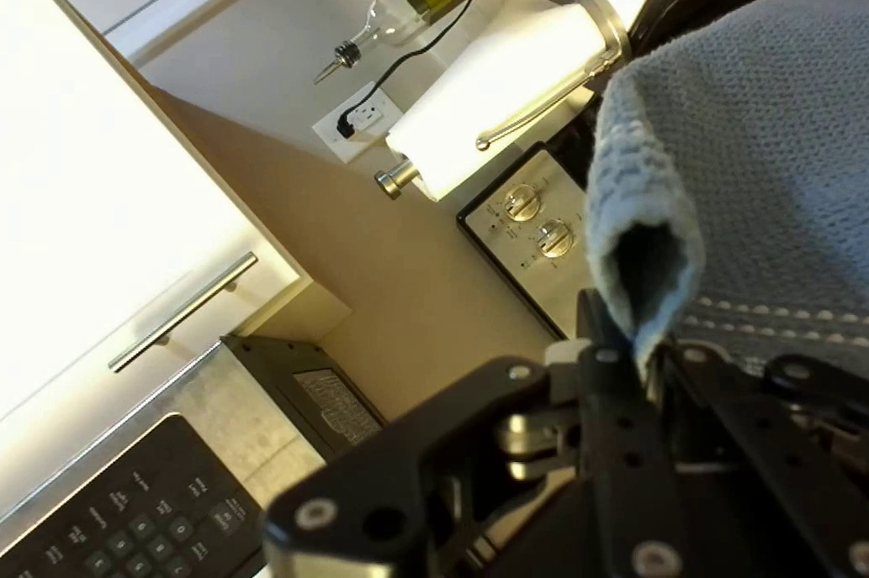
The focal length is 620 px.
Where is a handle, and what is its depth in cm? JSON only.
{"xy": [248, 260], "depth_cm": 55.5}
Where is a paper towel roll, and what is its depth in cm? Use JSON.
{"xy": [540, 41], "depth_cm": 74.4}
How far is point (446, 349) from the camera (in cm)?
90.3
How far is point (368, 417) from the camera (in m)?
0.782
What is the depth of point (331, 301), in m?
0.748
